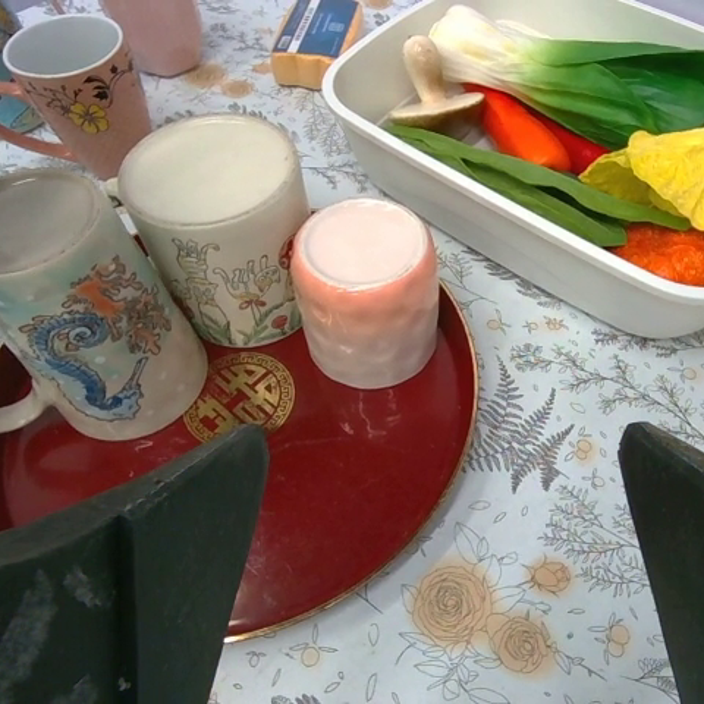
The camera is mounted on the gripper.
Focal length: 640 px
Q1. Distance, please: fingertips to the tray at (368, 446).
A1. 24.2 centimetres

Q2. If I'm looking through this camera, how far away is the mug at (40, 255)?
A2. 28.3 centimetres

Q3. How far is the mug at (40, 255) displaced sideways from the gripper fingers?
A3. 18.2 centimetres to the left

